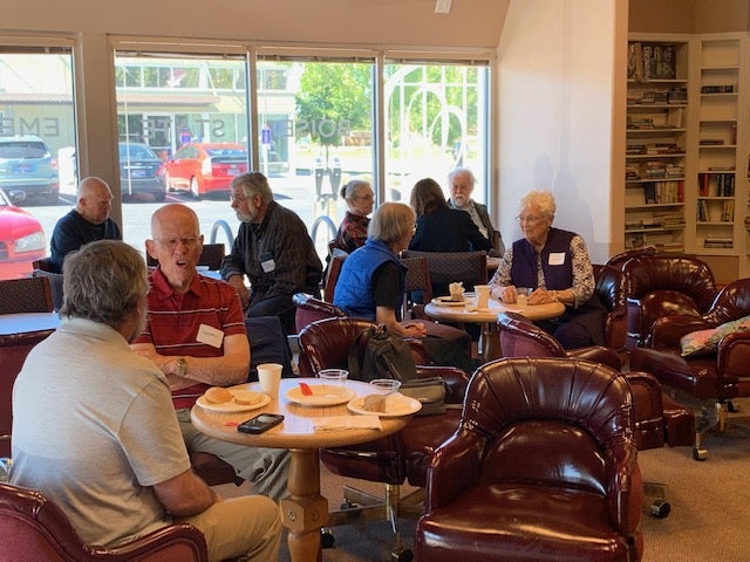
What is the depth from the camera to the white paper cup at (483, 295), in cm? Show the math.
Edges: (482, 285), (482, 309)
Physical size across the view ≈ 13.7 cm
Size in the image = 309 − 285 = 24 px
Focal length ≈ 930 px
Distance = focal length × physical size / size in the image = 930 × 13.7 / 24 = 530.9 cm
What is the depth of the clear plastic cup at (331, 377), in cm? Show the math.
Edges: (317, 373), (348, 377)
Physical size across the view ≈ 11.4 cm
Size in the image = √((348 − 317)² + (377 − 373)²) = 31 px
Distance = focal length × physical size / size in the image = 930 × 11.4 / 31 = 342.0 cm
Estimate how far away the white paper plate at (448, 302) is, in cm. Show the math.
Edges: (431, 301), (466, 302)
Physical size across the view ≈ 20.3 cm
Size in the image = √((466 − 431)² + (302 − 301)²) = 35 px
Distance = focal length × physical size / size in the image = 930 × 20.3 / 35 = 539.4 cm
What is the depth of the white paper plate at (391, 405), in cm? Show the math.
Edges: (347, 408), (420, 403)
Physical size across the view ≈ 24.7 cm
Size in the image = √((420 − 347)² + (408 − 403)²) = 73 px
Distance = focal length × physical size / size in the image = 930 × 24.7 / 73 = 314.7 cm
